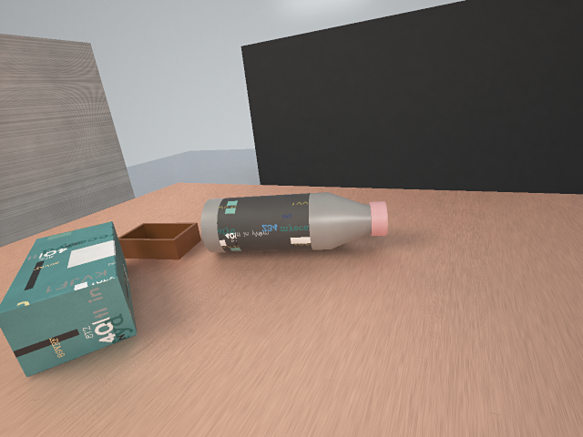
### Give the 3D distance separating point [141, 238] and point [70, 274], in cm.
10.9 cm

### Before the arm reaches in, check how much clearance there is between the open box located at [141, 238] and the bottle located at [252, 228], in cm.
2.8 cm

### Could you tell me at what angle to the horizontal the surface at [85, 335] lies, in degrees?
90°

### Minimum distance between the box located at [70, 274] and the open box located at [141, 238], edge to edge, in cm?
0.9 cm

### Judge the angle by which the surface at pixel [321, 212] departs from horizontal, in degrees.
52°

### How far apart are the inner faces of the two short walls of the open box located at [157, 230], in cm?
6.0 cm

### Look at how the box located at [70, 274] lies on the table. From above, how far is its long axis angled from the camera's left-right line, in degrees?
60°

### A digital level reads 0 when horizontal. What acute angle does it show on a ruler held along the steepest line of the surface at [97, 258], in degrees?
0°

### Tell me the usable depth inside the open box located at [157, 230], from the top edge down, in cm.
1.7 cm

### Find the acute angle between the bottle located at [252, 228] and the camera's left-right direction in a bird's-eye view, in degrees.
8°

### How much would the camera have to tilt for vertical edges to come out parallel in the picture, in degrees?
21°

